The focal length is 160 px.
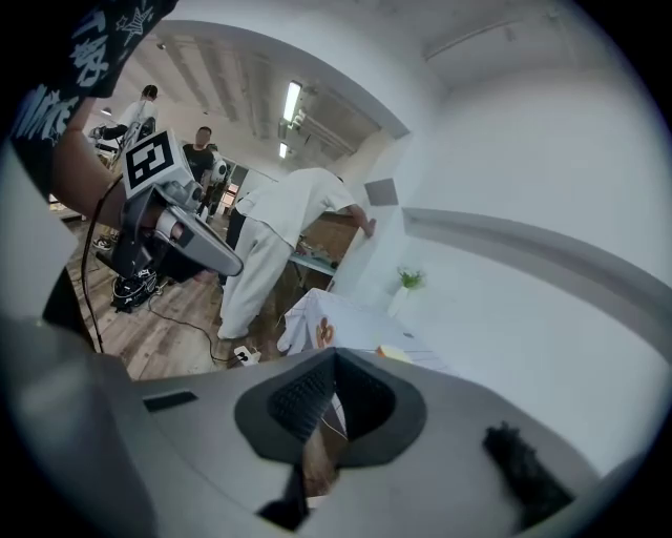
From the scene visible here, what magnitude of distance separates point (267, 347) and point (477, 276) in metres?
1.517

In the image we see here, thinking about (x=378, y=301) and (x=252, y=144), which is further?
(x=252, y=144)

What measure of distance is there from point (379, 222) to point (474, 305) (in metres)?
0.883

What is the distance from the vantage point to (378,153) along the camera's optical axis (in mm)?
1953

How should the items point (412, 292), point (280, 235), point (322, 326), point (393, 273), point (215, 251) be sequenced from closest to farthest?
1. point (215, 251)
2. point (322, 326)
3. point (280, 235)
4. point (412, 292)
5. point (393, 273)

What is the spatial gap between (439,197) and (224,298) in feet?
5.313

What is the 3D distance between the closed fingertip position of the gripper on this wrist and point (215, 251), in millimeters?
145

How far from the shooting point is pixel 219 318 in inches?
44.82

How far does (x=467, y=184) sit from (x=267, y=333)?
185.7cm

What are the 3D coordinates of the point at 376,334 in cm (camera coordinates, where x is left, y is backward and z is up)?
(-16.2, -62.9, -27.9)

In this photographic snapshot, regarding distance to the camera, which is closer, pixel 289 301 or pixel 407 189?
pixel 407 189

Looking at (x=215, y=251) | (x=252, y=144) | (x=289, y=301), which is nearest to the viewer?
(x=215, y=251)

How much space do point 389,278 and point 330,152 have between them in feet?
13.656

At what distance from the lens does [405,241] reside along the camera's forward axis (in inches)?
46.28

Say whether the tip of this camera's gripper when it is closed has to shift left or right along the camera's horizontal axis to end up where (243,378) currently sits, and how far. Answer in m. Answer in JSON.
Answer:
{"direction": "left", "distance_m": 0.035}

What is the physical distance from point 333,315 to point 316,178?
84.5cm

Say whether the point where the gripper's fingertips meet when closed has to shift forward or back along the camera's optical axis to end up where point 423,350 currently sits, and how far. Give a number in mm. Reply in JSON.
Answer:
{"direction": "forward", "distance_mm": 576}

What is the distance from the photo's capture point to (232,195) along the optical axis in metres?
5.056

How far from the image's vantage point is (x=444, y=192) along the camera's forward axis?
0.808 metres

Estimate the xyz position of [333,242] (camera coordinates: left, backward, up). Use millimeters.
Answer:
(68, -2411, 402)

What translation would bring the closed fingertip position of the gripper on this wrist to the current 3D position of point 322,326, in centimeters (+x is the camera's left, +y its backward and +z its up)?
(4.9, -47.2, -16.7)

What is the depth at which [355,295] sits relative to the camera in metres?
1.210

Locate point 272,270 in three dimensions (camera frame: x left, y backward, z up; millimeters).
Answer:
(402, -935, -14)

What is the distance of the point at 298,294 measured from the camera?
8.188 feet

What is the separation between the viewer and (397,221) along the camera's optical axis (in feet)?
3.741

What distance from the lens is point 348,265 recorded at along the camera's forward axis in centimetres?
138.8

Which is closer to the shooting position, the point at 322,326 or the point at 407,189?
the point at 322,326
